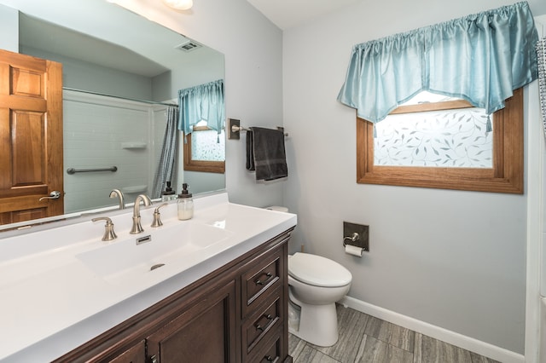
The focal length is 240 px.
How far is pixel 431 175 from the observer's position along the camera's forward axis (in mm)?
1601

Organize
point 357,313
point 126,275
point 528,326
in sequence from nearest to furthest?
point 126,275
point 528,326
point 357,313

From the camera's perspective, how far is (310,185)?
2.09 m

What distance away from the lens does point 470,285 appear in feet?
4.99

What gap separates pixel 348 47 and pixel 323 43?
0.71 feet

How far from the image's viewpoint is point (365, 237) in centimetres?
184

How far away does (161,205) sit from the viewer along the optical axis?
116cm

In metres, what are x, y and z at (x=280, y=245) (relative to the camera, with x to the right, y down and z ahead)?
(0.04, 0.32, 1.20)

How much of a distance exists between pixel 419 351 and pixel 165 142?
1973 mm

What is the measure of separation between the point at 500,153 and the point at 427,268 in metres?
0.83

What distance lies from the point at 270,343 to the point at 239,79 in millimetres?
1609

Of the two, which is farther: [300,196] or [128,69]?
[300,196]

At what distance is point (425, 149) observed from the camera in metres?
1.62

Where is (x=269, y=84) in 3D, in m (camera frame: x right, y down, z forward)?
(-0.03, -0.80, 2.01)

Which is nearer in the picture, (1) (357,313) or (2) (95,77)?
(2) (95,77)

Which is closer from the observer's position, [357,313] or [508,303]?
[508,303]

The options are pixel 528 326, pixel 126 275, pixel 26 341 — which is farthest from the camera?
pixel 528 326

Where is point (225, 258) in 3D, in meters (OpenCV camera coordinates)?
(-0.16, 0.27, 0.85)

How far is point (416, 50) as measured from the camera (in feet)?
5.10

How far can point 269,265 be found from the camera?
111cm

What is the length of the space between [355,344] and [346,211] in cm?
89

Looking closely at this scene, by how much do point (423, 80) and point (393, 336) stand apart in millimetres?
1700

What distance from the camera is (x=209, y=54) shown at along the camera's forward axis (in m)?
1.49
